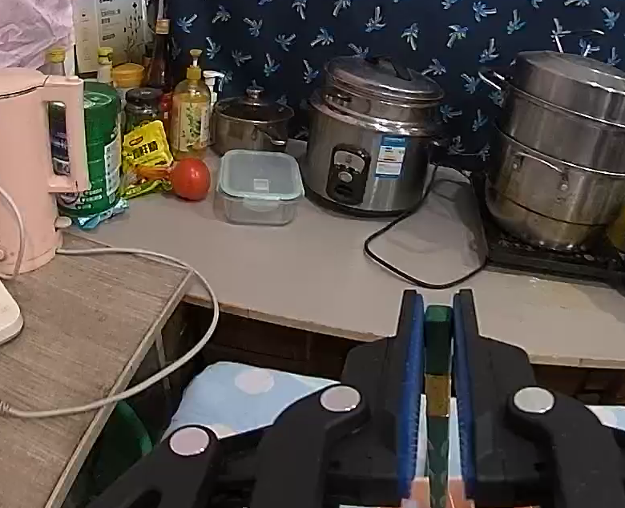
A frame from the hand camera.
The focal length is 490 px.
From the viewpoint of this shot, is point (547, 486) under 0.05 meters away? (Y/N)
N.
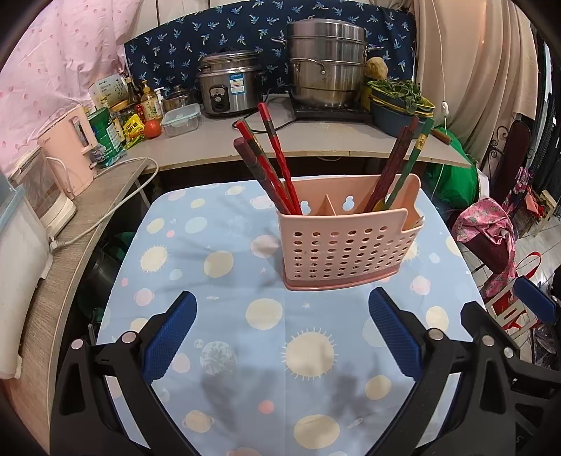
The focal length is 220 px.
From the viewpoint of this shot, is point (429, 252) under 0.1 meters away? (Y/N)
N.
